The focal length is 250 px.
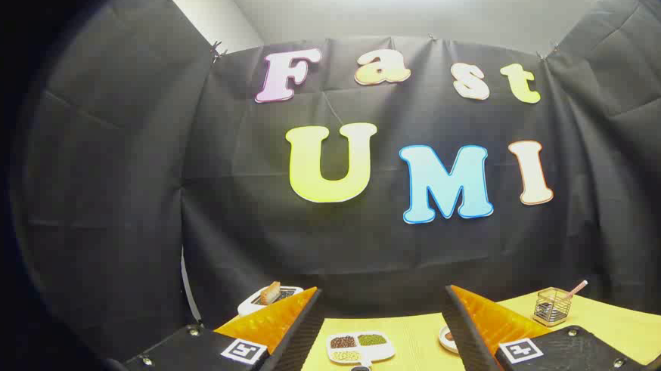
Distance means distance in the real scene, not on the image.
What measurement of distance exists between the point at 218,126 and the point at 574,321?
1367mm

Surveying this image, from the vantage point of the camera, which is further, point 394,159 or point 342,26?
point 342,26

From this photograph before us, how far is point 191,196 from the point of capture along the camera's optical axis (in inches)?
33.84

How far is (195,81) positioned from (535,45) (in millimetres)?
1851

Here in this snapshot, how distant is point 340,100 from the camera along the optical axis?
85.2 cm

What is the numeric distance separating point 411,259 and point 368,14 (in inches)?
53.91

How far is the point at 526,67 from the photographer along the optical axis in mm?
790

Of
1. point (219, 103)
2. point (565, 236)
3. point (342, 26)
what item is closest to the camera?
point (565, 236)

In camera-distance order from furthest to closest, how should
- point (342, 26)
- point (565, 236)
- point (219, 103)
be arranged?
point (342, 26) → point (219, 103) → point (565, 236)

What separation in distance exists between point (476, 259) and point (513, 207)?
25.2 cm

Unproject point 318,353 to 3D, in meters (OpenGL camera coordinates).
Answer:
(-0.058, -0.445, -0.453)

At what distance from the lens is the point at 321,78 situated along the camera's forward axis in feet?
2.916

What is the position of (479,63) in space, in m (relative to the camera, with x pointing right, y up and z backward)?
(0.612, 0.637, -0.825)

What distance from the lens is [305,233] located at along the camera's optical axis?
2.525ft

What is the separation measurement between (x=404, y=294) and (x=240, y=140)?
83.1 cm

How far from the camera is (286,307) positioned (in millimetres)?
116

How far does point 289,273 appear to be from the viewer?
29.68 inches

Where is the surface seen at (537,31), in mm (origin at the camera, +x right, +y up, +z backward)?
(1180, 1166, -823)

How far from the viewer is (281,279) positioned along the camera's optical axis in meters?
0.754

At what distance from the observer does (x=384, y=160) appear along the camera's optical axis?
0.780m

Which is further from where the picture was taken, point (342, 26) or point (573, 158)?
point (342, 26)

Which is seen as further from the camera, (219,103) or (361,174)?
(219,103)

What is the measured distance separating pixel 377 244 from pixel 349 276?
14.8 centimetres
